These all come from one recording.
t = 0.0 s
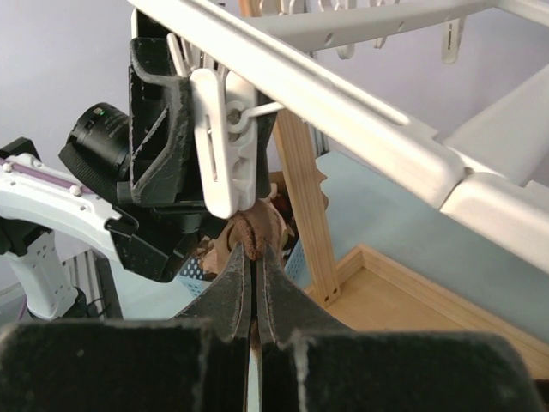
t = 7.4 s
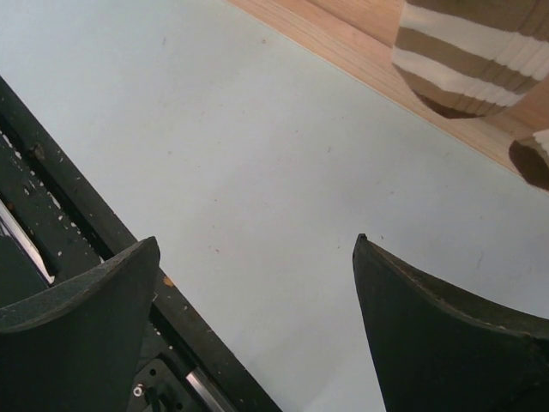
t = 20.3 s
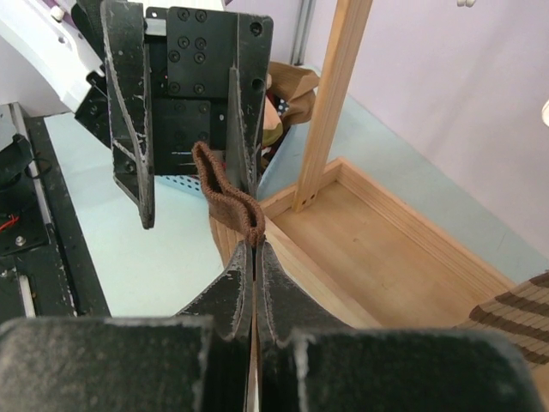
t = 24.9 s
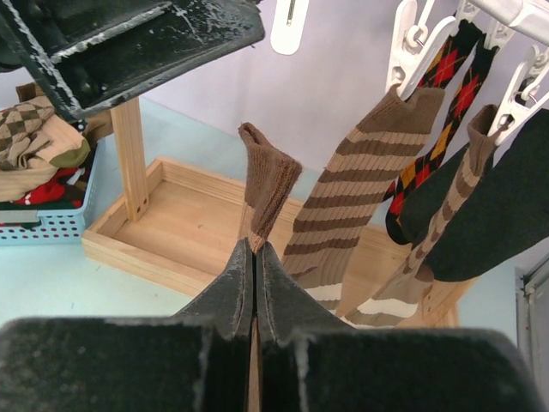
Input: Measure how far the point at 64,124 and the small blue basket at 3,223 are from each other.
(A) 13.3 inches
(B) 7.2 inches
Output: (B)
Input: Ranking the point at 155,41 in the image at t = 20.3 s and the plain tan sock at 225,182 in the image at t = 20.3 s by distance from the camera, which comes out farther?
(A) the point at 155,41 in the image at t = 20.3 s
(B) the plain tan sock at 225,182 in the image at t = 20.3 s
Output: (A)
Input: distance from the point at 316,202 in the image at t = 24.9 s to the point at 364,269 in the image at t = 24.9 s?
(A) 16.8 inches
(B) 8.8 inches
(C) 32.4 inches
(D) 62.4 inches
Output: (A)
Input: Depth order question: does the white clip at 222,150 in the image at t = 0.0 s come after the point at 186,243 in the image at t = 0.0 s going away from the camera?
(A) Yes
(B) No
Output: (B)
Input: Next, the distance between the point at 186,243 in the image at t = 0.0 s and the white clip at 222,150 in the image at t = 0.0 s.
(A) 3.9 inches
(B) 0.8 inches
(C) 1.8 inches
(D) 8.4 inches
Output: (D)
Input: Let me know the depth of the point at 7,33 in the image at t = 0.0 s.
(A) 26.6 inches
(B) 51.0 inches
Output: (A)
